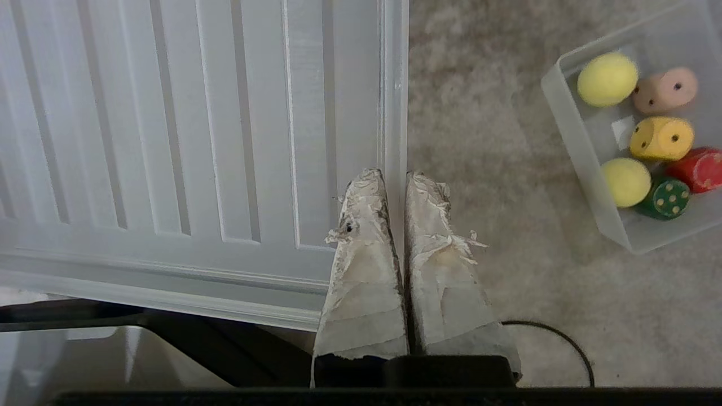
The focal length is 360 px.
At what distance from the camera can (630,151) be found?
0.497 m

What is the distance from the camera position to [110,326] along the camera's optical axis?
315 millimetres

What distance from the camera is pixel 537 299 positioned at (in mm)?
534

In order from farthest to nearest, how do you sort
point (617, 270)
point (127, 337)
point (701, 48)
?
1. point (617, 270)
2. point (701, 48)
3. point (127, 337)

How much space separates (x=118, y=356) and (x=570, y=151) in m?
0.574

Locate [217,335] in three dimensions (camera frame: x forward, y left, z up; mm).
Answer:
(361, 143, -130)

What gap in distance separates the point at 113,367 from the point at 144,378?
29 millimetres

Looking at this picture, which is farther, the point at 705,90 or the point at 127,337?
the point at 705,90

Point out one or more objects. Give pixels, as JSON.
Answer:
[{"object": "clear box", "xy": [569, 121]}]

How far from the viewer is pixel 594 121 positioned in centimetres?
50.2

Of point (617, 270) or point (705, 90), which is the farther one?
point (617, 270)

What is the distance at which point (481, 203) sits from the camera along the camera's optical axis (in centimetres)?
52.7

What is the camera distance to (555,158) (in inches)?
20.17

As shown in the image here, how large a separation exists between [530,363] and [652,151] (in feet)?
1.122

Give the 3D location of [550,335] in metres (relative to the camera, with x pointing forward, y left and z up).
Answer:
(0.538, -0.285, -0.195)

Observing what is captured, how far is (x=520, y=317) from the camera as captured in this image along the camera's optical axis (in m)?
0.538

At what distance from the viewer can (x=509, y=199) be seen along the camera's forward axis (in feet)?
1.717

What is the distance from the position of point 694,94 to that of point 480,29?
0.274 metres
